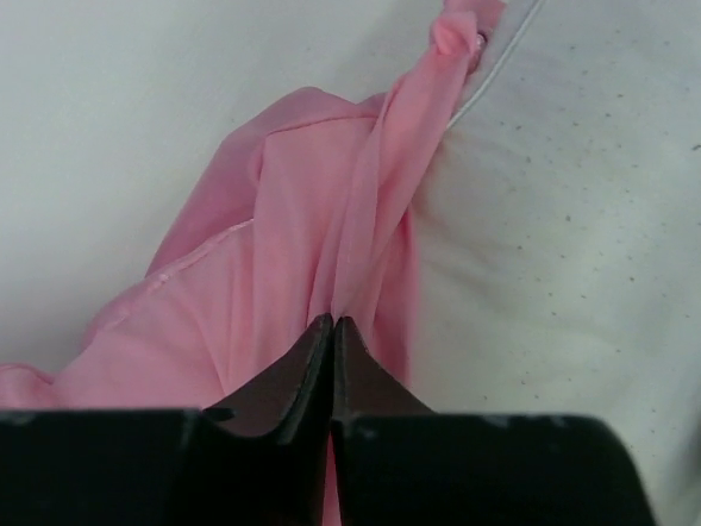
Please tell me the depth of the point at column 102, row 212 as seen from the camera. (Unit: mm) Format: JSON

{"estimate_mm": 341}

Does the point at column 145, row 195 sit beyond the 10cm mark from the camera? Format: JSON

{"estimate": true}

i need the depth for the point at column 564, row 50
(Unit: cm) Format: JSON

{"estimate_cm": 18.3}

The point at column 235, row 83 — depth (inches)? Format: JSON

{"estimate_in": 12.6}

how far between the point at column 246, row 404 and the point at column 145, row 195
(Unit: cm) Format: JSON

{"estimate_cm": 29.8}

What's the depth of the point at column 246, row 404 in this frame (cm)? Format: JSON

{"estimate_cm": 7.8}

